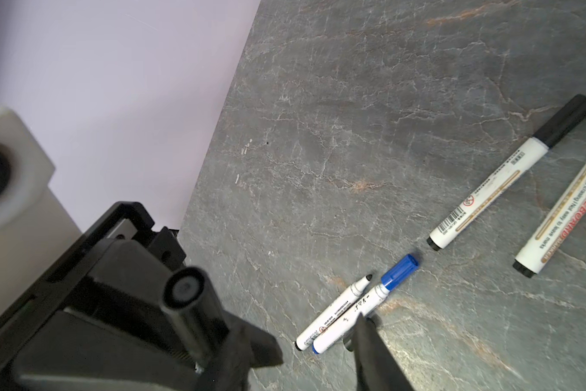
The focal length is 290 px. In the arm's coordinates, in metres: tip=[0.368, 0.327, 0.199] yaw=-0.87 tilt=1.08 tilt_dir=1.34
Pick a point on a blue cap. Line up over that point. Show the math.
Blue cap: at (404, 268)
Spot straight below the gripper: (484, 301)
Gap right in the picture: about -0.054 m
Gap up in the picture: about 0.022 m
Picture right, in the arm's axes = (cos(yaw), sin(yaw)) = (cos(-0.87), sin(-0.87)) = (0.645, -0.764)
Picture up, in the arm's axes = (-sin(yaw), cos(yaw)) = (0.764, 0.645)
Move = gap right * picture right + gap up * picture up = -0.054 * (0.645, -0.764) + 0.022 * (0.764, 0.645) = (-0.018, 0.055) m
Target = tip + move = (0.368, 0.327) + (-0.018, 0.055) = (0.350, 0.382) m
Length of the move = sqrt((-0.018)^2 + 0.055^2) = 0.058 m
Lined up already (within 0.02 m)? 0.058 >= 0.02, so no
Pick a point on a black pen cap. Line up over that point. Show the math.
Black pen cap: at (581, 105)
Spot straight below the gripper: (484, 301)
Gap right in the picture: about 0.081 m
Gap up in the picture: about 0.113 m
Picture right, in the arm's axes = (cos(yaw), sin(yaw)) = (cos(-0.87), sin(-0.87)) = (0.645, -0.764)
Picture up, in the arm's axes = (-sin(yaw), cos(yaw)) = (0.764, 0.645)
Move = gap right * picture right + gap up * picture up = 0.081 * (0.645, -0.764) + 0.113 * (0.764, 0.645) = (0.139, 0.011) m
Target = tip + move = (0.368, 0.327) + (0.139, 0.011) = (0.507, 0.338) m
Length of the move = sqrt(0.139^2 + 0.011^2) = 0.139 m
Lined up already (within 0.02 m)? 0.139 >= 0.02, so no
